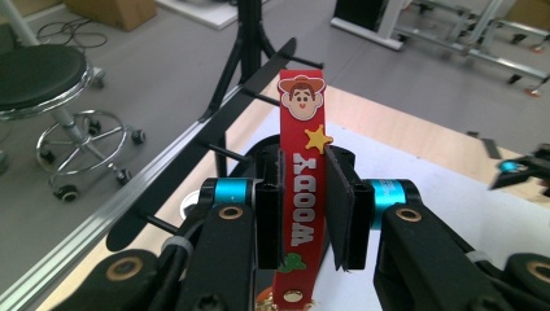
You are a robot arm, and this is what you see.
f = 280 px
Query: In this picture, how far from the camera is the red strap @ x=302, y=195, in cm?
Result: Approx. 10 cm
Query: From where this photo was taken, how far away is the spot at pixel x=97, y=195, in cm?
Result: Approx. 108 cm
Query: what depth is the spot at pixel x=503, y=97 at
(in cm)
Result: Approx. 157 cm
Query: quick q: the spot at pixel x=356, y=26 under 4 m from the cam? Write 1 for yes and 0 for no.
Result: 1
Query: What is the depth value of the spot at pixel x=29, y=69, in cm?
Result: Approx. 83 cm
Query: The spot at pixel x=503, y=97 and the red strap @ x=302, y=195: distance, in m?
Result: Approx. 1.98 m
